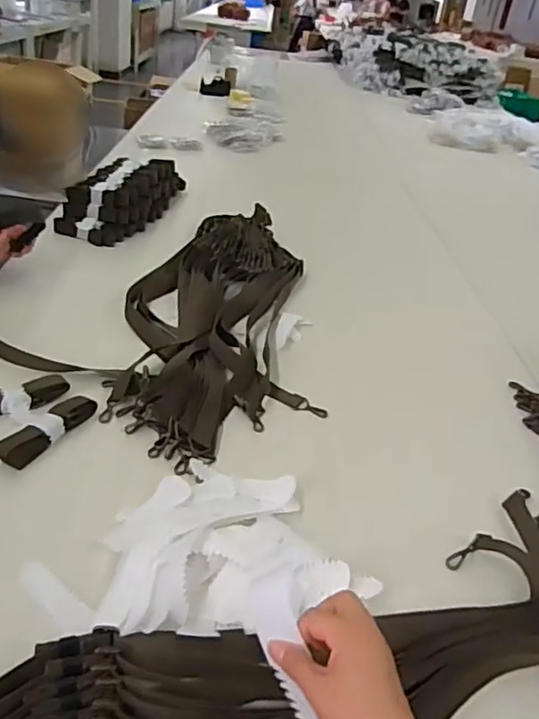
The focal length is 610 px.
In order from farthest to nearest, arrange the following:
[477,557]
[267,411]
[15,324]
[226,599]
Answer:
1. [15,324]
2. [267,411]
3. [477,557]
4. [226,599]

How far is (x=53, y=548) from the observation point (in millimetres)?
817

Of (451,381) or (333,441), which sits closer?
(333,441)

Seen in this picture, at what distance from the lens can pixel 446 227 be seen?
2342mm

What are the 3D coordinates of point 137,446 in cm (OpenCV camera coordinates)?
(-22.3, 14.6, 102.6)

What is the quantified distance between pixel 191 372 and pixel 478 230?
161.4 cm

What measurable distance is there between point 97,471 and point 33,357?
0.327 meters

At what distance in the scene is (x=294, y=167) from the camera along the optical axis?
2734 millimetres

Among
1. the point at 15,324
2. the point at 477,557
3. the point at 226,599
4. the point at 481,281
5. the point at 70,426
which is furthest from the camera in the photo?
the point at 481,281

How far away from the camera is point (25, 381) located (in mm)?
1085

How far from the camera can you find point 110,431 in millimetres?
1044

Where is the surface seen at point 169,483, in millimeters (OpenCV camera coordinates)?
(-156, 193, 953)

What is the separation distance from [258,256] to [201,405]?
0.706 metres

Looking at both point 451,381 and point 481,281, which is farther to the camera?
point 481,281

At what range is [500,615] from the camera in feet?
2.696

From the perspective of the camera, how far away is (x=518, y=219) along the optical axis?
96.13 inches

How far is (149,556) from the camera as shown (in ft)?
2.707

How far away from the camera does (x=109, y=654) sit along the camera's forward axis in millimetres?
660

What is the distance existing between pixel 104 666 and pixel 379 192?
7.776ft

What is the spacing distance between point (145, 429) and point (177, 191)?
127.9 centimetres

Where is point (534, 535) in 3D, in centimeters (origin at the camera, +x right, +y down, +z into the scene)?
(39.3, 26.0, 93.7)

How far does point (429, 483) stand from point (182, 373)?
466mm

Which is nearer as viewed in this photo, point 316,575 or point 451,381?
point 316,575
